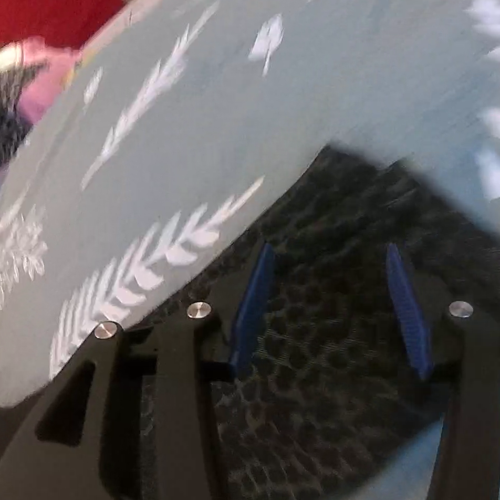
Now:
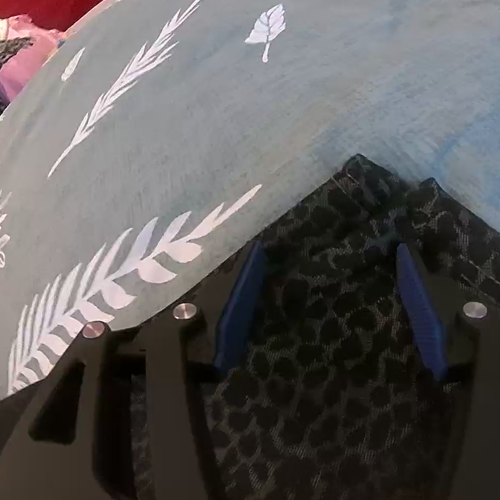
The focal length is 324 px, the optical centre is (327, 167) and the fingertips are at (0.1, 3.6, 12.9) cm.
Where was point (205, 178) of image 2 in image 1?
[218, 175]
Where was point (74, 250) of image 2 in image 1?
[109, 247]
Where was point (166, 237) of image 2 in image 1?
[189, 226]
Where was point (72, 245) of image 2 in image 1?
[107, 243]
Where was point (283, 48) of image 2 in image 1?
[281, 57]
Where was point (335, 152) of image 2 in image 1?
[322, 143]
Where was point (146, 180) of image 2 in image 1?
[167, 182]
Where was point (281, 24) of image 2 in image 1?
[279, 37]
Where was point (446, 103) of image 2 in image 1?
[414, 95]
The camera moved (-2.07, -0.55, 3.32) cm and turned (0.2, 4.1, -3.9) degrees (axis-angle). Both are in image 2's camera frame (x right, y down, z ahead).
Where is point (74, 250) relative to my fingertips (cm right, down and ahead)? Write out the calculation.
Same point in image 1: (109, 247)
Lens distortion: too large to triangulate
Estimated depth ~ 18.5 cm
Right of the camera ~ -19.4 cm
Down from the camera ~ 6.4 cm
Offset = (right, down, depth) - fingertips = (-19.4, 6.4, 18.5) - (0.1, 3.6, 12.9) = (-19.5, 2.8, 5.6) cm
Is that point where the fingertips would close? no
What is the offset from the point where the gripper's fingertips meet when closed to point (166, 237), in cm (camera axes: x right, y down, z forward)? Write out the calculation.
Same point in image 1: (189, 226)
Lens distortion: too large to triangulate
Estimated depth ~ 16.4 cm
Right of the camera ~ -9.1 cm
Down from the camera ~ 4.0 cm
Offset = (right, down, depth) - fingertips = (-9.1, 4.0, 16.4) - (0.1, 3.6, 12.9) = (-9.2, 0.4, 3.5) cm
Is that point where the fingertips would close? no
